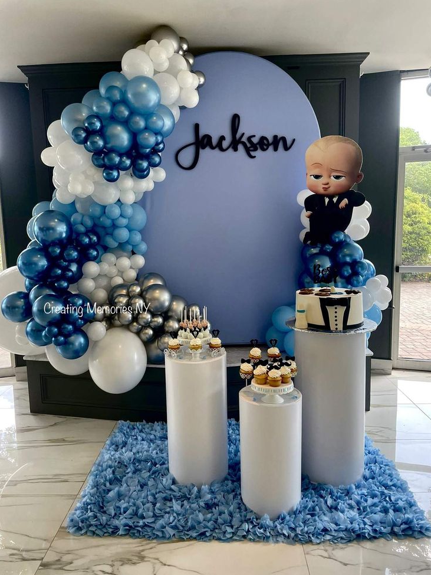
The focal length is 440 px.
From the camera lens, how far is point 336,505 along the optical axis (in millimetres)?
2153

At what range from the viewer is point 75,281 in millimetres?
2860

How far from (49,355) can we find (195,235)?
1.38m

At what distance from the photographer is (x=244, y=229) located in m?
3.46

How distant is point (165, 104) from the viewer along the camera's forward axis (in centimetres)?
296

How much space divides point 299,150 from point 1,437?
9.87 ft

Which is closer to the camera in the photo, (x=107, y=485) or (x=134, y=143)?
(x=107, y=485)

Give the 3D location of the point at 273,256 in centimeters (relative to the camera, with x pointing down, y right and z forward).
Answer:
(-24, 46, 350)

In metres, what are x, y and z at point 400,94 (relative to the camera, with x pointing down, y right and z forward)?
(-1.72, 1.65, 3.95)

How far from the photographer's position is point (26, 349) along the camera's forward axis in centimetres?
320

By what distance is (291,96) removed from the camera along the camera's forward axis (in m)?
3.39

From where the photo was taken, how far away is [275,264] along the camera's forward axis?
350 cm

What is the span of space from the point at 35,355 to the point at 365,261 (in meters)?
2.53

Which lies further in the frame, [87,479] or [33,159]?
[33,159]

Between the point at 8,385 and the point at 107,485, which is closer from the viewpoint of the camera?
the point at 107,485

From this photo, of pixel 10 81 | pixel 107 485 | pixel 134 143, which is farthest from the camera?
pixel 10 81

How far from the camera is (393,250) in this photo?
4.07m

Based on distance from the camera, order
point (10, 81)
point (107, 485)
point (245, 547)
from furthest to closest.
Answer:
point (10, 81) → point (107, 485) → point (245, 547)

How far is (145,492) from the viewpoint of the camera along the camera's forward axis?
2.30 metres

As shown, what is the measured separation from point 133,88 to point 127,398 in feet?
6.88

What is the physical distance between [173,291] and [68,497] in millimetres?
1666

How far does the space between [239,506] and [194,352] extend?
0.79 m

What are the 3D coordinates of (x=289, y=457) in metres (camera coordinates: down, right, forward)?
(0.79, 0.35, 2.07)
